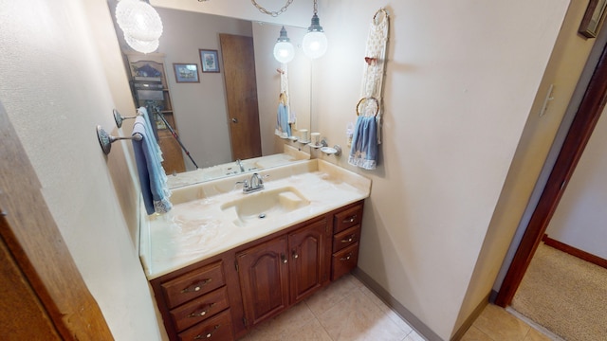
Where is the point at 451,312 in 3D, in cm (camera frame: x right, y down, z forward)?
(84, 80, 125)

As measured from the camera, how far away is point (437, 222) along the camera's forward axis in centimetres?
121

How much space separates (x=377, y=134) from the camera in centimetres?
140

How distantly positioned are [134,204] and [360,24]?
63.2 inches

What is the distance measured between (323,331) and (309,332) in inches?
3.7

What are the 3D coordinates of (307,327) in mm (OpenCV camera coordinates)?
(29, 1052, 1488)

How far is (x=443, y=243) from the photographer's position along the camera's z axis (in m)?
1.21

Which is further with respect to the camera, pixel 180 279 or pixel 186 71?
pixel 186 71

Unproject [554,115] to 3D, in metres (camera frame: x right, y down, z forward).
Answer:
(1.20, -0.27, 1.06)

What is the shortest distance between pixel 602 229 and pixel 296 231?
2.67 metres

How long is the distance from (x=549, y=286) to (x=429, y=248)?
1.40 m

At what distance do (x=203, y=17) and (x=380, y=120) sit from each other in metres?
1.22

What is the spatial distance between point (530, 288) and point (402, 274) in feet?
3.88

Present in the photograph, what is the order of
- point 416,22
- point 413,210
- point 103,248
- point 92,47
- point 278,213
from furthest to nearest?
point 278,213 > point 413,210 > point 416,22 > point 92,47 > point 103,248

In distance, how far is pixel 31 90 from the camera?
30cm

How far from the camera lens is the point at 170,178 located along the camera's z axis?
57.7 inches

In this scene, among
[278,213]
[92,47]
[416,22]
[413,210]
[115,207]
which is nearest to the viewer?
[115,207]

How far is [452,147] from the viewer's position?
1.09 m

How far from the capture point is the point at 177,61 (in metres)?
1.28

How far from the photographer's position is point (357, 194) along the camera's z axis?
1596 millimetres

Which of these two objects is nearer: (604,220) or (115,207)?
(115,207)

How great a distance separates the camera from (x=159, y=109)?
4.33 feet
